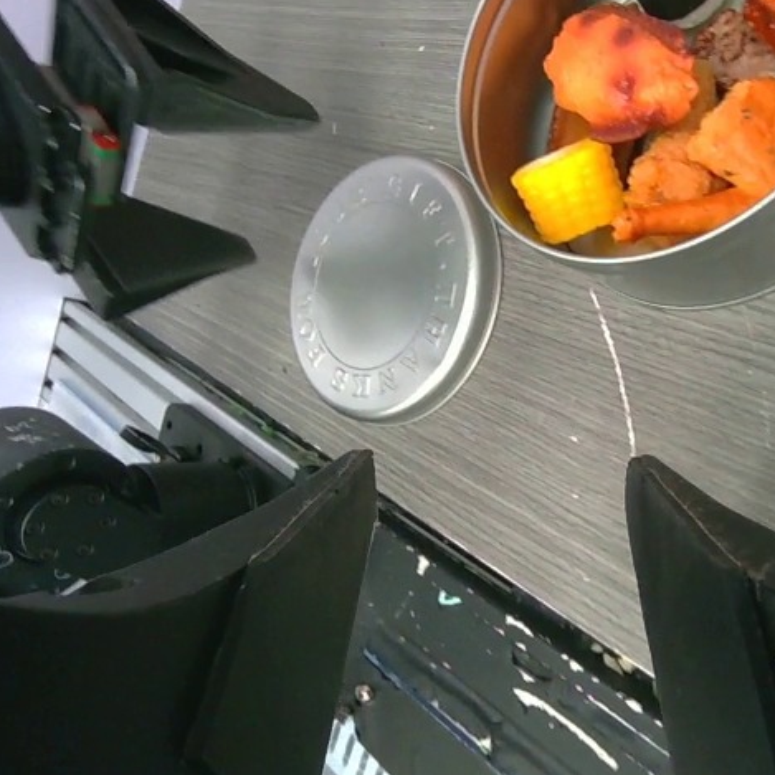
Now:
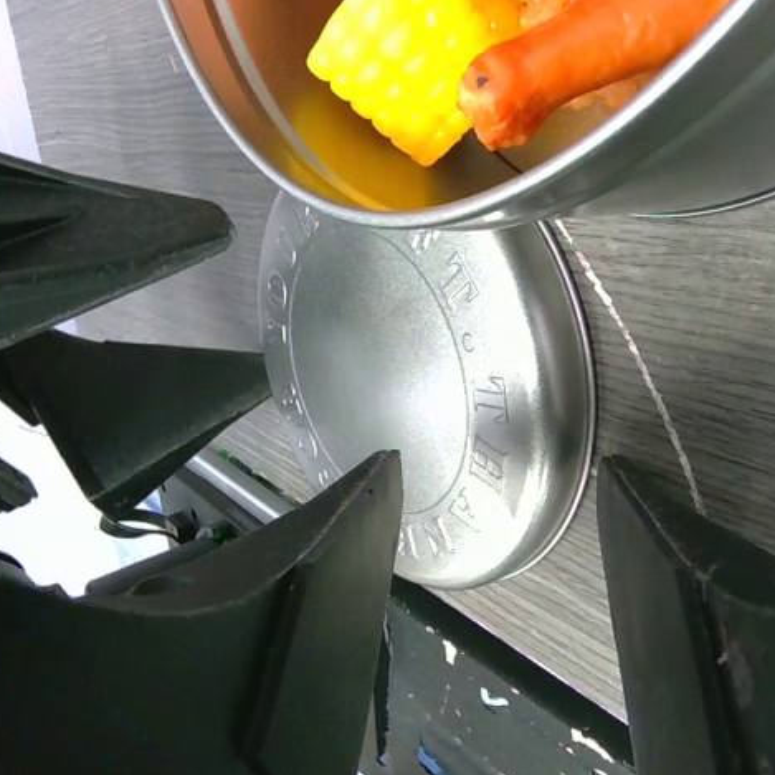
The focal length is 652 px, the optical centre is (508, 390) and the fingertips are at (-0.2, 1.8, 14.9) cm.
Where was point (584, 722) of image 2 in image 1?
[517, 609]
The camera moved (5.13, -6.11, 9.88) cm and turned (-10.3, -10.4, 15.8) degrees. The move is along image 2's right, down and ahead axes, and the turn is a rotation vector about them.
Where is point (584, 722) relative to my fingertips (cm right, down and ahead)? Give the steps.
Same point in image 1: (517, 609)
Lens distortion: small
Corrected for the turn = (517, 609) rotated by (10.3, 10.4, -15.8) degrees = (676, 463)
Shift in y = 463 − 722 = -259 px
Pixels from centre = 463 − 390 = 73 px
Depth = (focal length × move down − pixels from centre × move ahead) / shift = (652 × (-6.11) − 73 × 9.88) / (-259) = (-3983.72 − 721.24) / (-259) = -4704.96 / (-259) = 18.2 cm
Right of the camera = (x − centre x) × depth / focal length = (584 − 508) × 18.2 / 652 = 2.1 cm
Down from the camera = (y − centre y) × depth / focal length = (722 − 390) × 18.2 / 652 = 9.3 cm
Offset = (right, down, depth) − fingertips = (2.1, 9.3, 18.2) − (-0.2, 1.8, 14.9) = (2.3, 7.5, 3.3) cm
Between the fingers? no
